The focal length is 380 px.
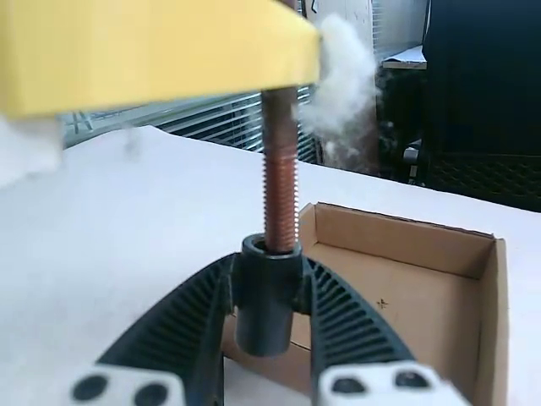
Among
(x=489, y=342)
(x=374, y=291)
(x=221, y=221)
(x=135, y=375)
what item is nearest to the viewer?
(x=135, y=375)

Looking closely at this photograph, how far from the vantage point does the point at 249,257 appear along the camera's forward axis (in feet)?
0.390

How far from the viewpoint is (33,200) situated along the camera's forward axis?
0.452 m

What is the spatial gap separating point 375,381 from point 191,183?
43.2cm

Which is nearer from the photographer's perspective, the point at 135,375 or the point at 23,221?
the point at 135,375

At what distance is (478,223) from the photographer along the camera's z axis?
36.9 cm

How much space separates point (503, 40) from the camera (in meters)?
0.610

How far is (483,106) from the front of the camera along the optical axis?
66.5cm

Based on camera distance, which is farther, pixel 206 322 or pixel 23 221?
pixel 23 221

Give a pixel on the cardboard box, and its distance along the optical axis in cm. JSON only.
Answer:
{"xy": [423, 280], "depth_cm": 29.6}

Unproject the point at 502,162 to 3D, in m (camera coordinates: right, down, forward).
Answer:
(0.403, -0.073, 0.687)

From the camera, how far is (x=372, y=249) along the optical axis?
0.328m

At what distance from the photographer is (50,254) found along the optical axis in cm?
35.1

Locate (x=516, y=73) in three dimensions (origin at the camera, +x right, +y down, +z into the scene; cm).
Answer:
(38.6, -21.0, 61.7)

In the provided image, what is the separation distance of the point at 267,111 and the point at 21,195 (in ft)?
1.540

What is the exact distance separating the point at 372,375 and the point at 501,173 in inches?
28.92

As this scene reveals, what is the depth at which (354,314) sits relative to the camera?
0.098m

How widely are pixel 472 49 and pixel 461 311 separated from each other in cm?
53.5
